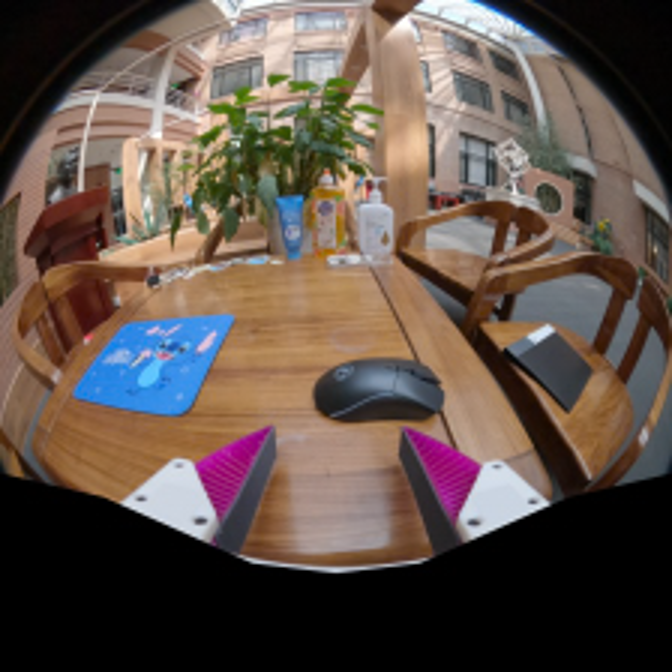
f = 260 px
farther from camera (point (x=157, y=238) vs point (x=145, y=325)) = point (x=157, y=238)
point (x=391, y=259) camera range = 59.7 centimetres
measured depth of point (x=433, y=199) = 575.9 centimetres
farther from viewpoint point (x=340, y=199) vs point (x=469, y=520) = point (x=340, y=199)
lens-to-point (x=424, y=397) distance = 22.0 centimetres
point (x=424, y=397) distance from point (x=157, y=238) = 266.2 centimetres
